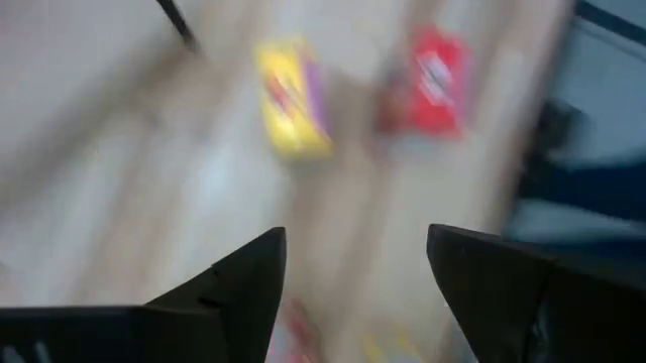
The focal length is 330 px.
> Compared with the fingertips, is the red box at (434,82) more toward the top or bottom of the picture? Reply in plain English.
The red box at (434,82) is closer to the top edge than the fingertips.
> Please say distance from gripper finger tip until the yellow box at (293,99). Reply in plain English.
Distance from the claw tips to the yellow box at (293,99) is estimated at 0.140 metres.
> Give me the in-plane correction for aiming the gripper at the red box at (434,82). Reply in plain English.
The horizontal and vertical correction to target the red box at (434,82) is 0.066 metres to the right and 0.045 metres up.
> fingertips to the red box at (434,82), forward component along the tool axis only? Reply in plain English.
Moving straight along its axis, the tool tip reaches the level of the red box at (434,82) after 0.147 metres.
